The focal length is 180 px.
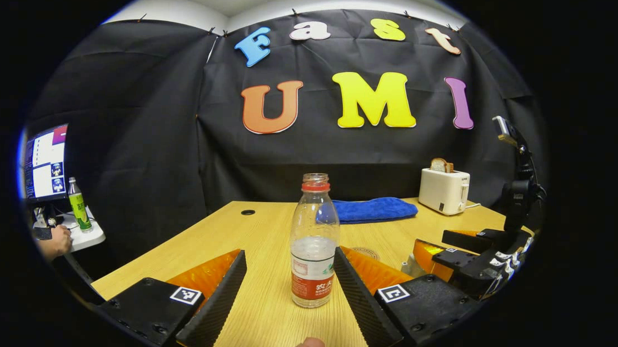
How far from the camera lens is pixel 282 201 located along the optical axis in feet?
2.49

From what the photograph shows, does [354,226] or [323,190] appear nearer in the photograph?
[323,190]

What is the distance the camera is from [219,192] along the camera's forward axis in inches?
30.44

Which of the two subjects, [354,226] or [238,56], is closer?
[354,226]

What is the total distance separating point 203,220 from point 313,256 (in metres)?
0.49

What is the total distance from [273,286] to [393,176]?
62.6 centimetres

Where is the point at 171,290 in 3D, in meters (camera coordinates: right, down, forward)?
(-0.070, 0.070, 0.051)

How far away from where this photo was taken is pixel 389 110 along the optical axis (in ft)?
2.08

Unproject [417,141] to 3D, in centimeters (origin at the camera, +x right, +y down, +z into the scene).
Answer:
(45.6, -15.4, 63.2)

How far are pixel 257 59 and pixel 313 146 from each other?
25.26 inches

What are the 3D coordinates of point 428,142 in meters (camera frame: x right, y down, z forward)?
(0.514, -0.153, 0.624)

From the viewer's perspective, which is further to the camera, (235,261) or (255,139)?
(255,139)

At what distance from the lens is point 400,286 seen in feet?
0.22

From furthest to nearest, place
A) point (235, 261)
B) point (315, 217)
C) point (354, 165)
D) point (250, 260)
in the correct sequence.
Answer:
point (354, 165)
point (250, 260)
point (315, 217)
point (235, 261)

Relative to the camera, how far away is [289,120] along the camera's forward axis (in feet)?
2.33

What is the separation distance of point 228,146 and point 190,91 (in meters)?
0.42

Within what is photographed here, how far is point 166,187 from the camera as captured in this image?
1.874ft

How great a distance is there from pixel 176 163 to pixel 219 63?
0.68 m

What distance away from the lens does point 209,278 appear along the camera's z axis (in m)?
0.08

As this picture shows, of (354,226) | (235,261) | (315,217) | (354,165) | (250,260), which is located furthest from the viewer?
(354,165)

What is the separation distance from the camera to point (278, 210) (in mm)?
635

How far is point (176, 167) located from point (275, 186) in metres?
0.46

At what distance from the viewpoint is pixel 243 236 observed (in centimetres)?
41.2
